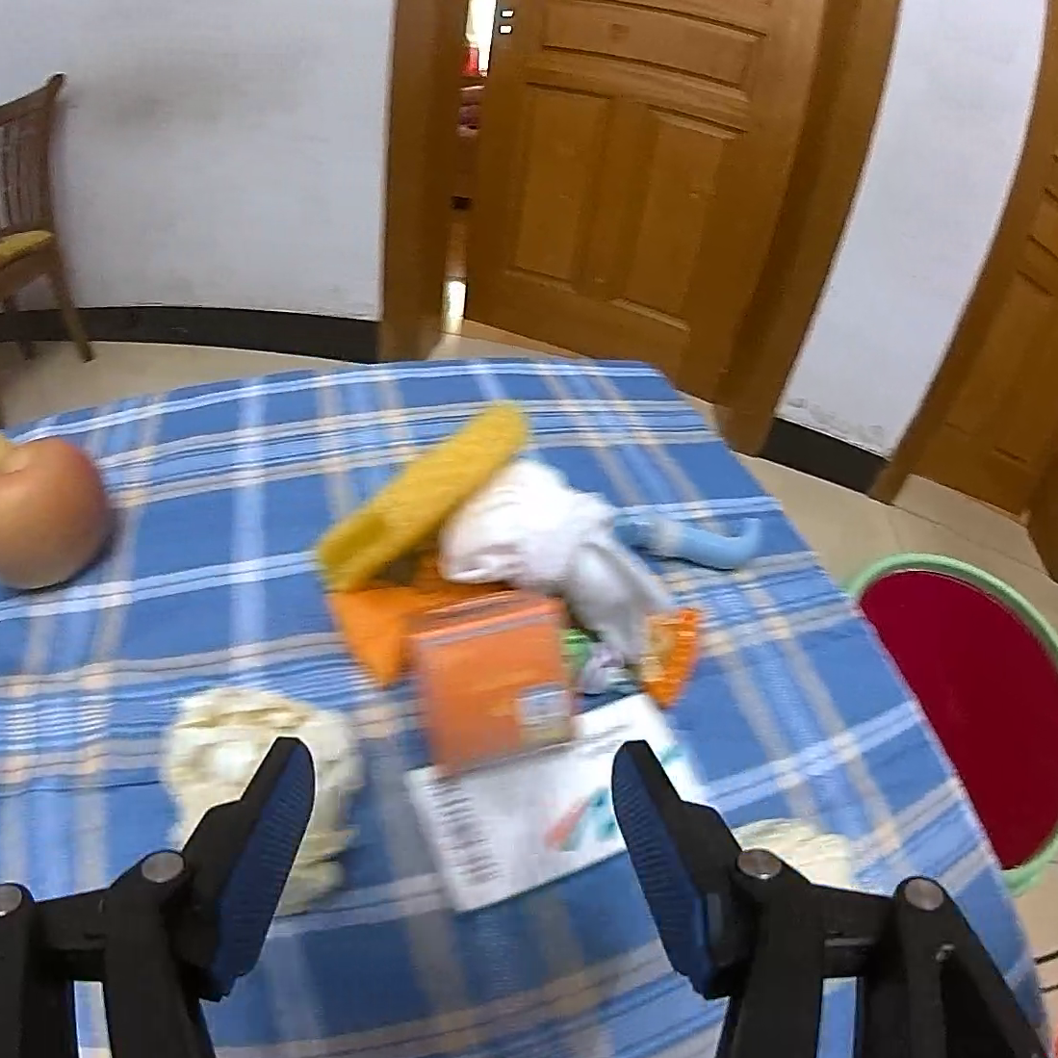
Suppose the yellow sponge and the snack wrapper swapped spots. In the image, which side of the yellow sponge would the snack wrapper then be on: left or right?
Left.

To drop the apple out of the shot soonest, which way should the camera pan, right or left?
Right.

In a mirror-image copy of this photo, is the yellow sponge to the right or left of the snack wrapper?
Right.

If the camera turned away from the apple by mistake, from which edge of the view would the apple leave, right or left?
Left.

